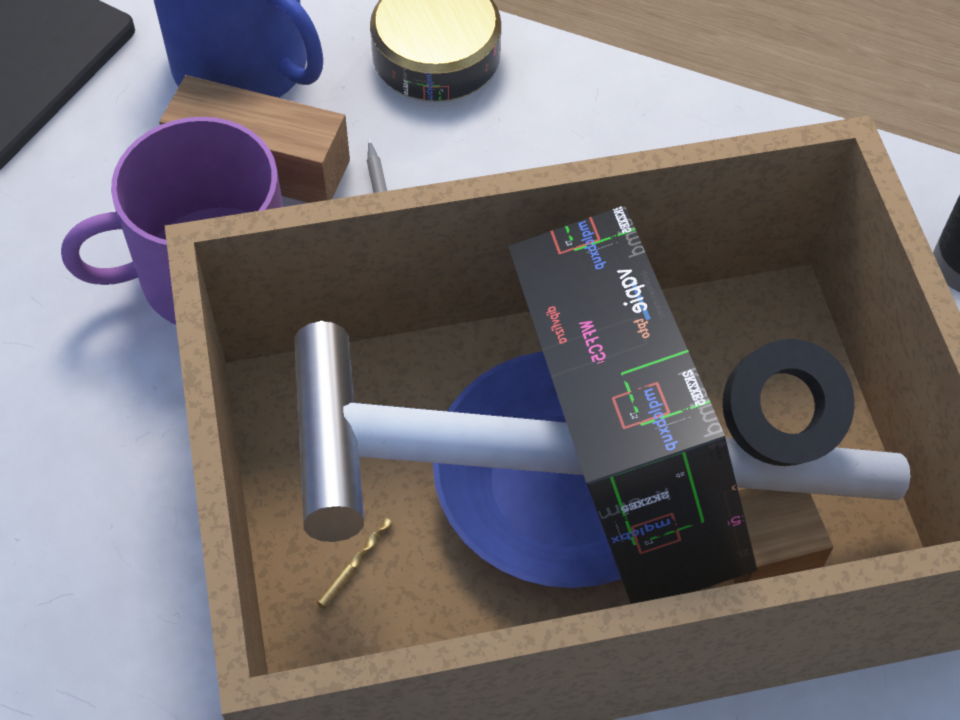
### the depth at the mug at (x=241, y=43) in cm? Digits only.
89.5

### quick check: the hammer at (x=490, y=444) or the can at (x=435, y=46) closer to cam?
hammer

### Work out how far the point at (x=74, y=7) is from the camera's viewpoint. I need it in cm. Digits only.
97.3

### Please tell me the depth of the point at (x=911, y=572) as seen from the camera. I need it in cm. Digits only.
65.0

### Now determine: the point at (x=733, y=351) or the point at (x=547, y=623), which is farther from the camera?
point at (x=733, y=351)

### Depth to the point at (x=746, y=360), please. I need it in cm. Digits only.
71.1

